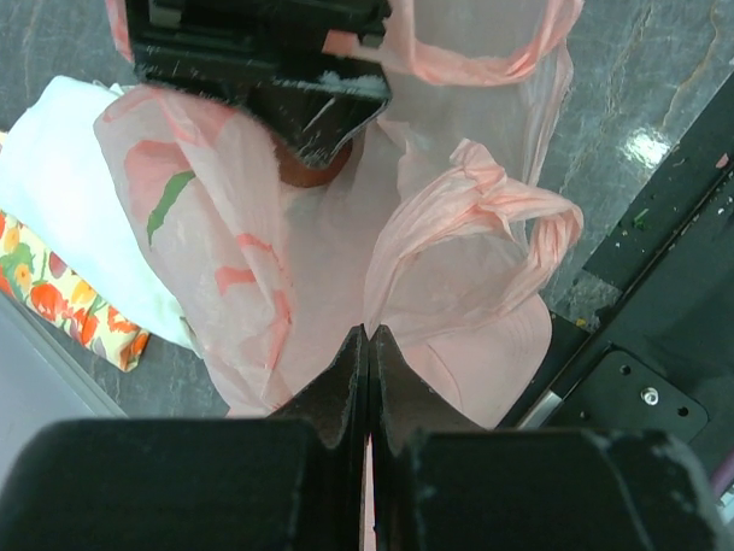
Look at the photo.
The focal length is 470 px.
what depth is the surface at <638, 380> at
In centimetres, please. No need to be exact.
30 cm.
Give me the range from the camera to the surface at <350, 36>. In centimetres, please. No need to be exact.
19 cm.
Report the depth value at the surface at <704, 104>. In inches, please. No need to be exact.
11 in.
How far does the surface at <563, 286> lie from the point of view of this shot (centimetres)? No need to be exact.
33 cm.
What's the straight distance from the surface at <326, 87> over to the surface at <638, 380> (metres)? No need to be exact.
0.26 m.
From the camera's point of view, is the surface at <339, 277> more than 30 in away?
No.
